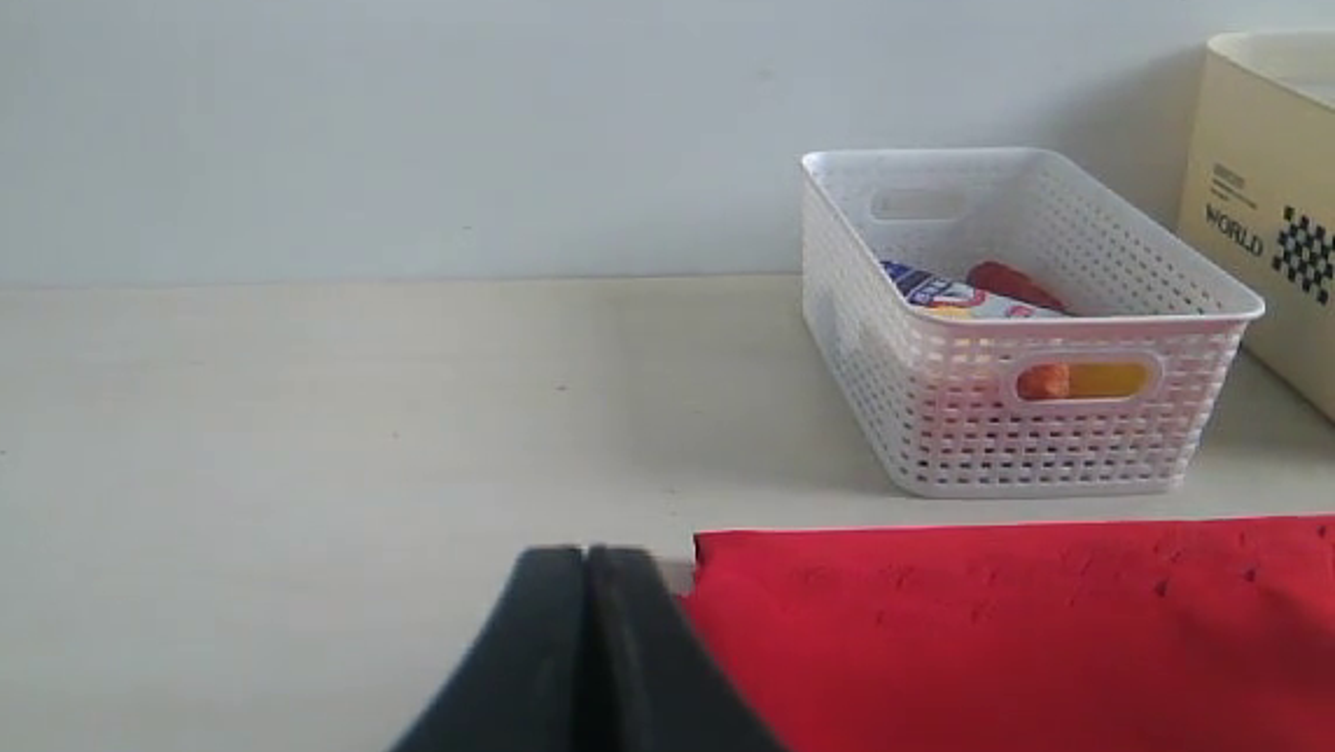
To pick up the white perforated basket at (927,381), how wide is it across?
Looks like 20.4 cm.
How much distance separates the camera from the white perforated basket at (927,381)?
Approximately 45.4 cm.
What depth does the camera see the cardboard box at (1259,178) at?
Roughly 57.5 cm.
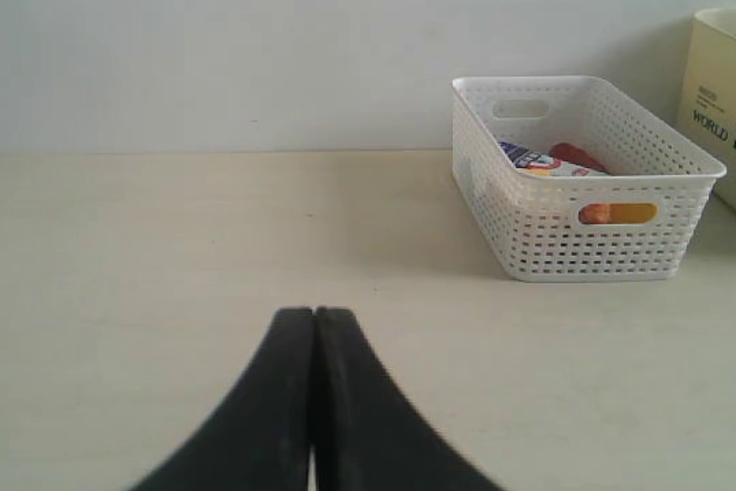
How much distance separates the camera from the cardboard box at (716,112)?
Approximately 58.6 cm.
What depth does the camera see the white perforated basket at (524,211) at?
Roughly 45.5 cm.
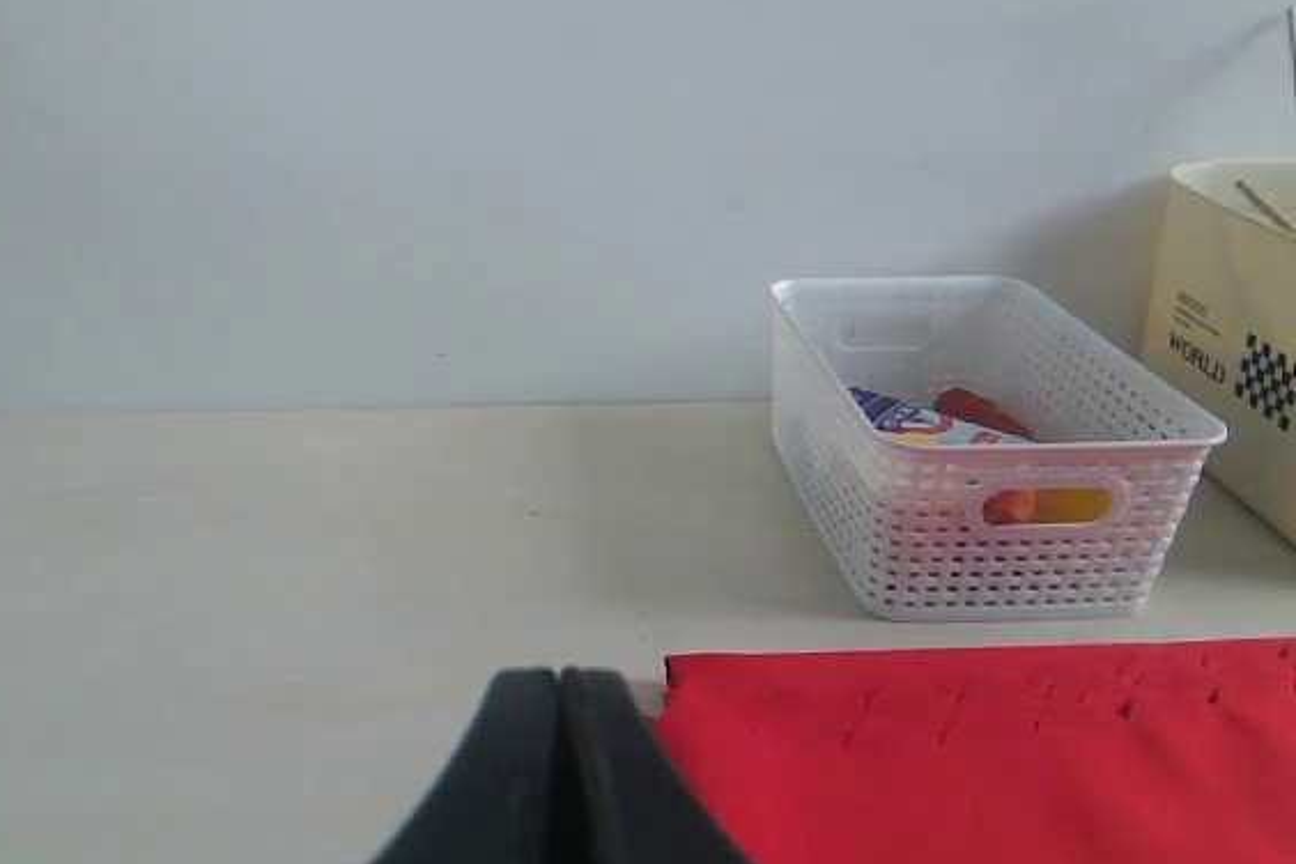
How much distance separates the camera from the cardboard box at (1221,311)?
Approximately 57.5 cm.
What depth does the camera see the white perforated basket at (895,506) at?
Roughly 45.3 cm.
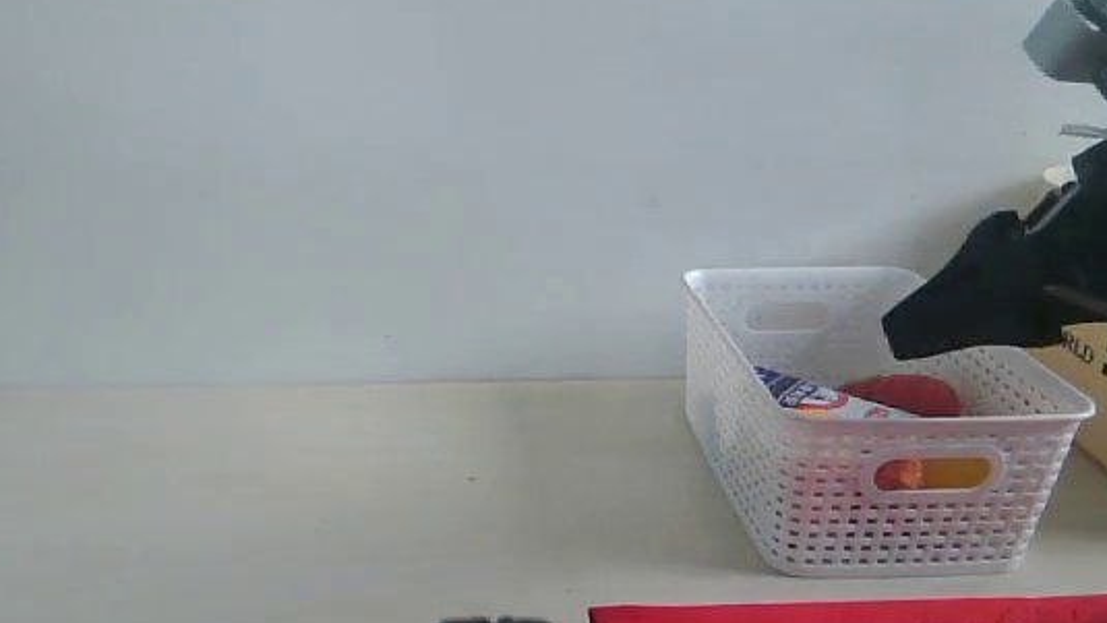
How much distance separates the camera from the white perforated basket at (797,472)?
Approximately 45.3 cm.
